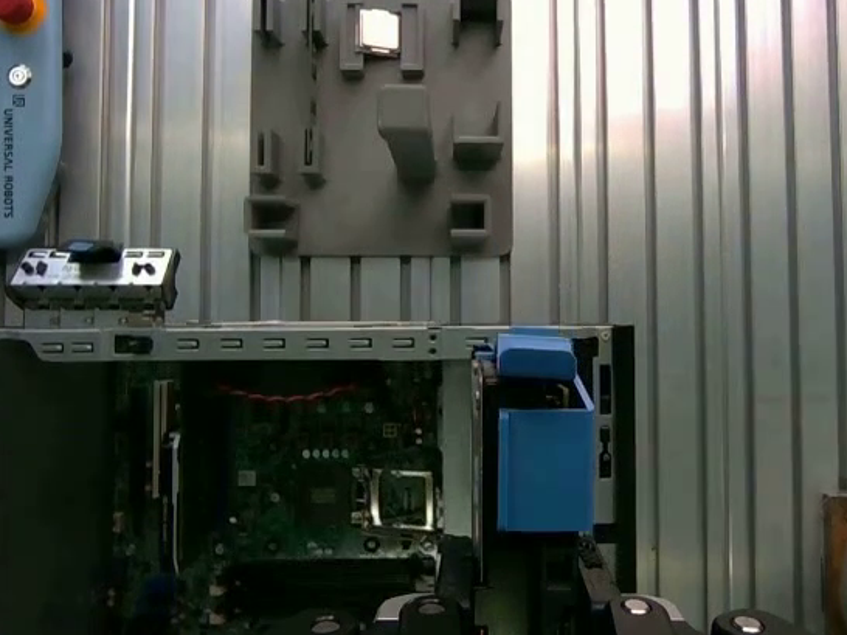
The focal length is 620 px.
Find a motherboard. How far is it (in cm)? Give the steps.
Location: (278, 485)
Edges: (114, 514), (443, 510)
Size in pixels = sqrt((443 - 114)^2 + (514 - 510)^2) = 329 px
Physical size ≈ 24.6 cm
Distance = focal length * physical size / size in pixels = 620 * 24.6 / 329 = 46.4 cm
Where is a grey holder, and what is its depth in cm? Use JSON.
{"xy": [399, 182], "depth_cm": 48.6}
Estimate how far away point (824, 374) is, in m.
0.501
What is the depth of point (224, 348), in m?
0.312
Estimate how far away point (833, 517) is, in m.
0.488
